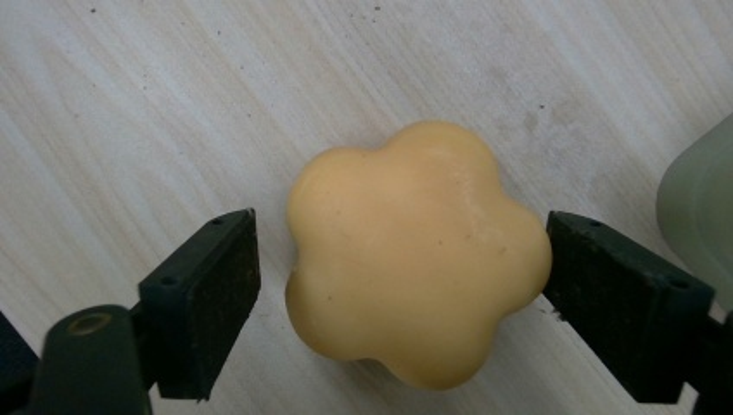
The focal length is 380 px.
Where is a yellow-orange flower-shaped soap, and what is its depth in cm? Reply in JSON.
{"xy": [415, 260], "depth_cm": 7.5}
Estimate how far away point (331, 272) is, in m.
0.076
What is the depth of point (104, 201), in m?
0.118
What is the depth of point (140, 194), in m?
0.117
